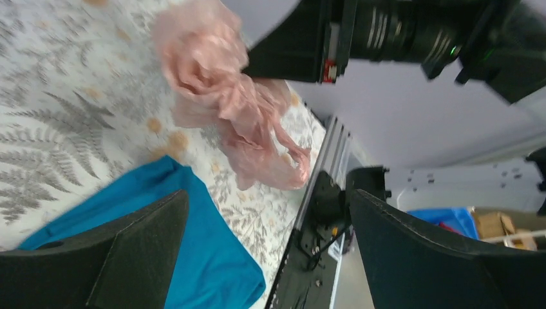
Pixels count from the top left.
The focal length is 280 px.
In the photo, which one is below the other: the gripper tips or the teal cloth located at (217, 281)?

The teal cloth located at (217, 281).

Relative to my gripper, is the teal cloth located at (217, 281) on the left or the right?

Left.

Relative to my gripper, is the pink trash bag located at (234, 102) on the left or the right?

Left.

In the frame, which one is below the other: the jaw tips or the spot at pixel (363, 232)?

The spot at pixel (363, 232).

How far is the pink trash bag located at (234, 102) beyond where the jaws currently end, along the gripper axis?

Approximately 10.0 cm.

